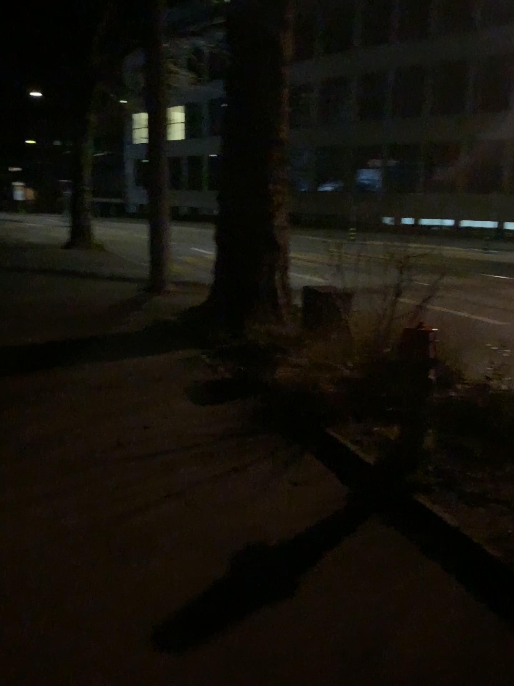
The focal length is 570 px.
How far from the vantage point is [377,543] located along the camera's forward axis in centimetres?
260

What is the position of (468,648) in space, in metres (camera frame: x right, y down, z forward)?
(0.74, 1.09, 1.99)

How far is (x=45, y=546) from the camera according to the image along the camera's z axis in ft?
8.28

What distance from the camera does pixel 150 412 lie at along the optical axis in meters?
4.19

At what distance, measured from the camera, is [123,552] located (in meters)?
2.50

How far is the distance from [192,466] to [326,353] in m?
1.59

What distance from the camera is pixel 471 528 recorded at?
8.56 ft

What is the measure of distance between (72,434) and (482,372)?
2965mm

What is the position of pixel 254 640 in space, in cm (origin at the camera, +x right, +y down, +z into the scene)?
(-1, 107, 201)

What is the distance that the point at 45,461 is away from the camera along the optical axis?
3.38 metres

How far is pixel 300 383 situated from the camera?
14.4 feet

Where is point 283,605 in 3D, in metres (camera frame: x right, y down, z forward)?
(0.11, 1.03, 2.19)

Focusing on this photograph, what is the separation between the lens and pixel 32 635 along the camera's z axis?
2008mm

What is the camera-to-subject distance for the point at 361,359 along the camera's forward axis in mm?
4402

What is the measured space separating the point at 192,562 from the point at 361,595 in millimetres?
712
